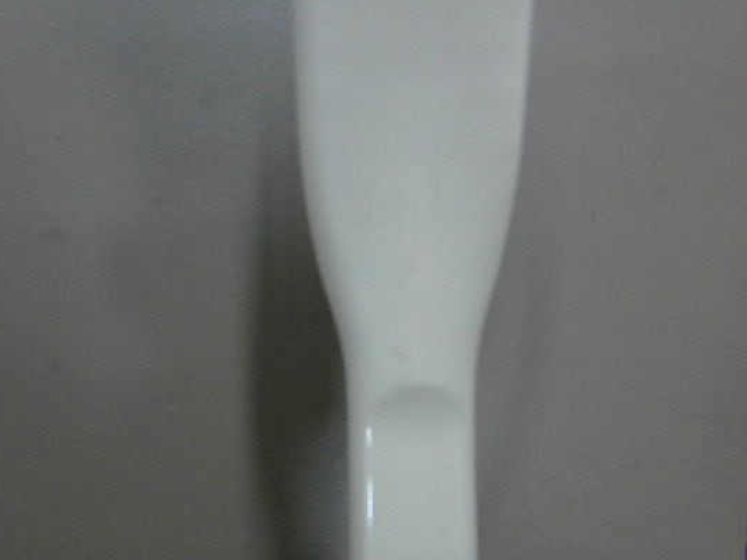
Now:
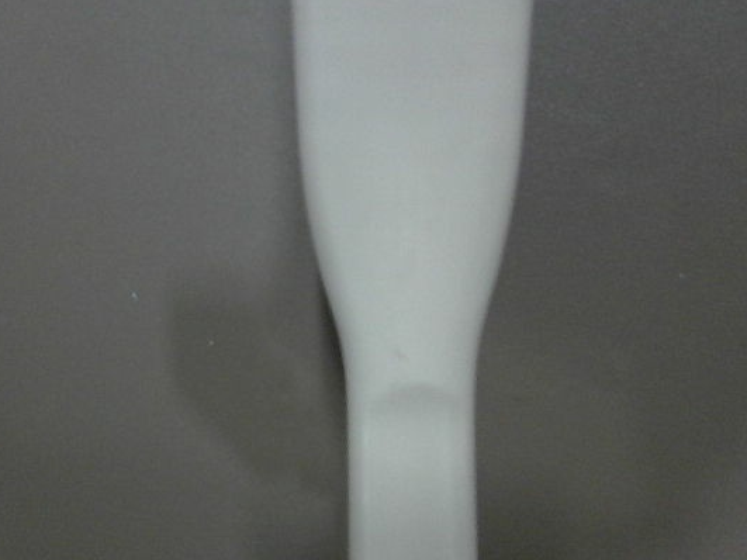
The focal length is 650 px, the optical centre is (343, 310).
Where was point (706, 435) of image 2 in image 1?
[627, 512]
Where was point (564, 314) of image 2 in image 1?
[546, 449]
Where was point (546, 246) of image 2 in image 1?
[534, 412]
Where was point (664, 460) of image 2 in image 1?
[606, 529]
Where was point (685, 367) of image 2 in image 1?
[612, 474]
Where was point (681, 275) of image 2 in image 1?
[605, 423]
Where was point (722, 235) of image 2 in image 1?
[623, 401]
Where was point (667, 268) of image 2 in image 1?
[598, 420]
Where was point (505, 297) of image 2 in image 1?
[514, 442]
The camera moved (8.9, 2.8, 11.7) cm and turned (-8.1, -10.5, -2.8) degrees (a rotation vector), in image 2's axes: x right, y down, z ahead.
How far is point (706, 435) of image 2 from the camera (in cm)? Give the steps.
Same point in image 1: (627, 512)
Lens distortion: small
Without the rotation = (627, 512) rotated by (8.1, 10.5, 2.8) degrees = (760, 447)
Parallax in x = 760 - 706 = 54 px
Pixels from centre = 760 - 343 = 417 px
Depth = (focal length * move right - pixels from centre * move ahead) / parallax = (650 * 8.9 - 417 * 11.7) / 54 = (5785 - 4878.9) / 54 = 906.1 / 54 = 16.8 cm
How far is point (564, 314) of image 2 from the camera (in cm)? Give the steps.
Same point in image 1: (546, 449)
Lens distortion: small
Without the rotation = (546, 449) rotated by (8.1, 10.5, 2.8) degrees = (675, 375)
Parallax in x = 675 - 564 = 111 px
Pixels from centre = 675 - 343 = 332 px
Depth = (focal length * move right - pixels from centre * move ahead) / parallax = (650 * 8.9 - 332 * 11.7) / 111 = (5785 - 3884.4) / 111 = 1900.6 / 111 = 17.1 cm
